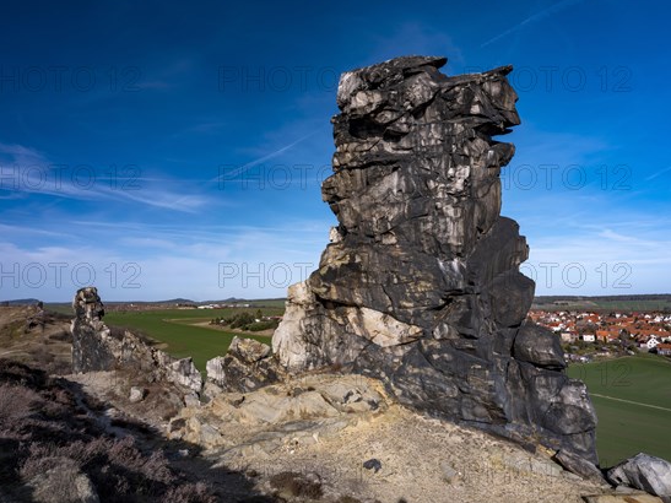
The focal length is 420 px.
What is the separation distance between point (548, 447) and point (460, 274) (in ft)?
28.6

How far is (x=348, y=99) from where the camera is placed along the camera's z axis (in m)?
24.8

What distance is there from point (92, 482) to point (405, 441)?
41.8 feet

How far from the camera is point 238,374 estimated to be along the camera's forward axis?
24644 millimetres

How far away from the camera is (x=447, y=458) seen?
1720 centimetres

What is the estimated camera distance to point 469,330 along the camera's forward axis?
835 inches

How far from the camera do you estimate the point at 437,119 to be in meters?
23.5

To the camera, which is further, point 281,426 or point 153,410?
point 153,410

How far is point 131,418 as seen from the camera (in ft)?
82.6

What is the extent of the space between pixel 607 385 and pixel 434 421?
4429 cm

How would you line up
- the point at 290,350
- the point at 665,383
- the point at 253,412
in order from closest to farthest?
the point at 253,412 → the point at 290,350 → the point at 665,383

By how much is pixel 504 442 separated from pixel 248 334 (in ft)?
185

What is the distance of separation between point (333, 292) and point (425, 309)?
5314 millimetres

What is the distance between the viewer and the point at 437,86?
2327 cm

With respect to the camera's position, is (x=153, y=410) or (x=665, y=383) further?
(x=665, y=383)

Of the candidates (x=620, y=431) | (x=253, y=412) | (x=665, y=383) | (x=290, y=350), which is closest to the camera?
(x=253, y=412)

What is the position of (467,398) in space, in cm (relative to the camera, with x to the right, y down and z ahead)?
(624, 688, 2003)

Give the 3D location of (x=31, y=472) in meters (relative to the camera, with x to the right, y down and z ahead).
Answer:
(-6.24, 4.54, 8.86)

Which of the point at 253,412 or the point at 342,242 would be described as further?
the point at 342,242

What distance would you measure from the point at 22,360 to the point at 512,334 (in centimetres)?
4130

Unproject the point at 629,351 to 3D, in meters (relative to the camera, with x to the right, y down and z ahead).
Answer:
(53.03, 17.93, 76.22)

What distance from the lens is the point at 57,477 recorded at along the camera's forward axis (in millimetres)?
8266

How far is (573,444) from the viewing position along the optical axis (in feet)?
66.0
